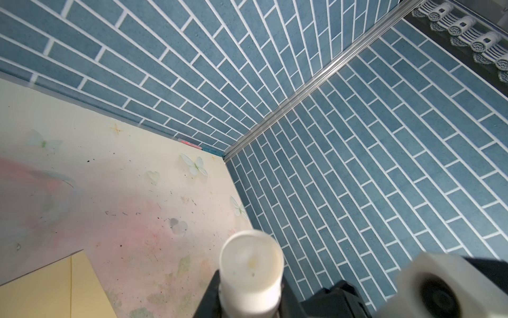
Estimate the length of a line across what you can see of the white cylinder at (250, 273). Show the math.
Real size: about 2.2 cm
Opposite edges: (219, 273), (282, 273)
Apparent size = 282 - 219 = 63 px
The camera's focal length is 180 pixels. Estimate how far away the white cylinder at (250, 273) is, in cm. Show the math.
Distance = focal length * real size / apparent size = 180 * 2.2 / 63 = 6.3 cm
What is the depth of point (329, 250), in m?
0.646
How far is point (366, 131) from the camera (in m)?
0.634
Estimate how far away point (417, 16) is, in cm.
60.3
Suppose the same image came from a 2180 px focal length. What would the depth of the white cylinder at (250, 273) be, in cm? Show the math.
Distance = focal length * real size / apparent size = 2180 * 2.2 / 63 = 76.1 cm
